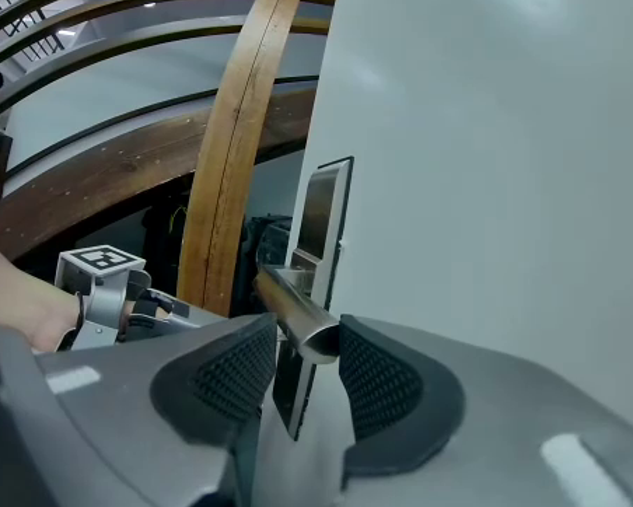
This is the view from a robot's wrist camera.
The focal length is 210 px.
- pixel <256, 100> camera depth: 50.6 cm
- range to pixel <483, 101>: 9.2 cm
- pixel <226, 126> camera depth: 48.6 cm
